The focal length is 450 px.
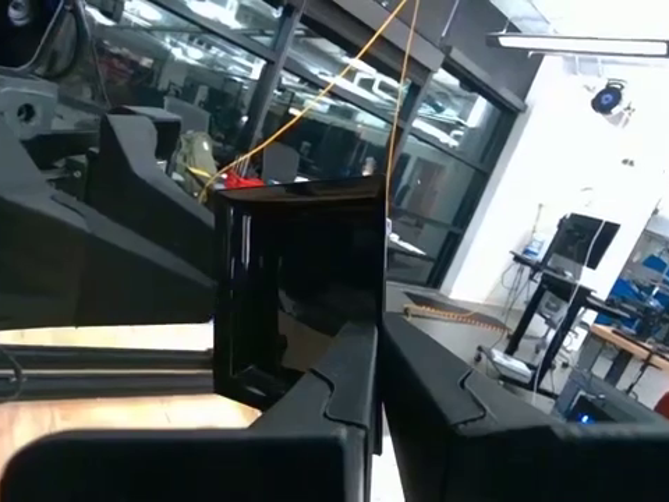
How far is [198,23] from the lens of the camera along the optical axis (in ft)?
10.871

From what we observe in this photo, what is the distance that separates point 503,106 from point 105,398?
16.925ft

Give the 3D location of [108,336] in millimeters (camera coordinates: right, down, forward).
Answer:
(-308, 117, 613)

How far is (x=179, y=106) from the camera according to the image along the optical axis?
10.323ft

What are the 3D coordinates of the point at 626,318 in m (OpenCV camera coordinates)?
(1.968, 0.456, 3.004)

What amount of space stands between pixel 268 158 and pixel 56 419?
2790mm

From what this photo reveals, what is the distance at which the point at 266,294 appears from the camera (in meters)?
0.142

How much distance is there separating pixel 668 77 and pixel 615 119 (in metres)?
0.572

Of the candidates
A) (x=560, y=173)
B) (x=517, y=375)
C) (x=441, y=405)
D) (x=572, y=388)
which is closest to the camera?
(x=441, y=405)

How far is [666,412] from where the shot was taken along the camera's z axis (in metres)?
2.601

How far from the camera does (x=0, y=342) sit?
1.681ft

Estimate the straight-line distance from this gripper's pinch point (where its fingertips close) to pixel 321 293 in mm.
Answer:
30

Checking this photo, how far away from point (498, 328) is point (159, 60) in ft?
13.024

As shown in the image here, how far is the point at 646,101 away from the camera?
460.7 cm

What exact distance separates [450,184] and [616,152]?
1794 mm

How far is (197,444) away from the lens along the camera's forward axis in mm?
35

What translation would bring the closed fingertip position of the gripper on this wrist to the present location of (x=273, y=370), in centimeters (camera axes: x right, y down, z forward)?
(-3.0, 1.8, 3.1)

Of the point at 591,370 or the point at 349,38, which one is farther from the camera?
the point at 349,38

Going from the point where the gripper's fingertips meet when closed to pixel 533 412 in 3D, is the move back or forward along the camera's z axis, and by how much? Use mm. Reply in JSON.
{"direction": "back", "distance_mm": 49}

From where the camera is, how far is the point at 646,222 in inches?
177.56

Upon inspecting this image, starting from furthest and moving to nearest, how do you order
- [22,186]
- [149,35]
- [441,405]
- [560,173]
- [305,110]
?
[560,173], [305,110], [149,35], [22,186], [441,405]

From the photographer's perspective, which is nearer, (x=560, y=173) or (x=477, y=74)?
(x=477, y=74)

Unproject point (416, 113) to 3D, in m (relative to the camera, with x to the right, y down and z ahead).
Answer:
(0.773, -1.301, 4.271)

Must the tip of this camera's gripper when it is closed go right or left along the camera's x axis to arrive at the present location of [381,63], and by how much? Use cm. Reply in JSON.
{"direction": "right", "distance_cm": 39.4}

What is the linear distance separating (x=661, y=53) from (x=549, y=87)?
8.567 feet

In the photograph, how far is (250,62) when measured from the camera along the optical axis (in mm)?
3507
